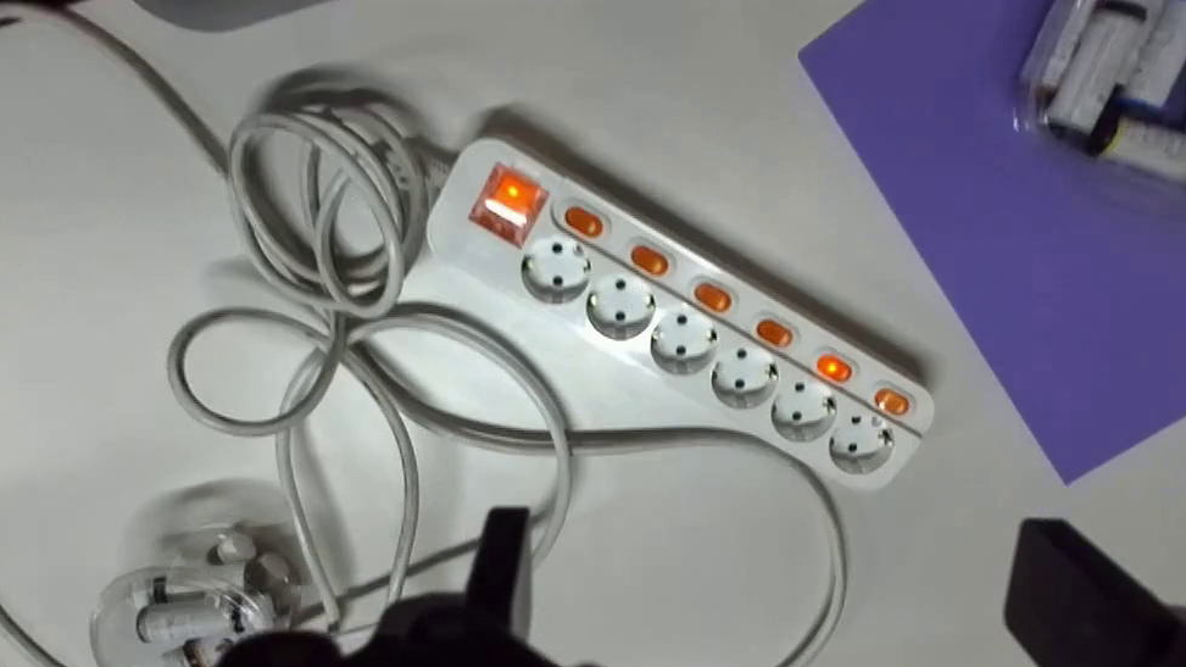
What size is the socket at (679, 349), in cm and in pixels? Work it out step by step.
Actual size ≈ 3.8 cm
Edge pixels: (669, 371), (698, 313)
Size in pixels = √((698 − 669)² + (371 − 313)²) = 65 px
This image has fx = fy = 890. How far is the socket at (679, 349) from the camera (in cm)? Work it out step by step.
Distance from the camera = focal length × actual size / size in pixels = 890 × 3.8 / 65 = 52.0 cm
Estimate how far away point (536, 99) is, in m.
0.499
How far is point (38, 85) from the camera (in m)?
0.497
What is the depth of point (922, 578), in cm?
62.4
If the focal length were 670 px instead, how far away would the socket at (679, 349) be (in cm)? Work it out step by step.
Distance from the camera = focal length × actual size / size in pixels = 670 × 3.8 / 65 = 39.2 cm
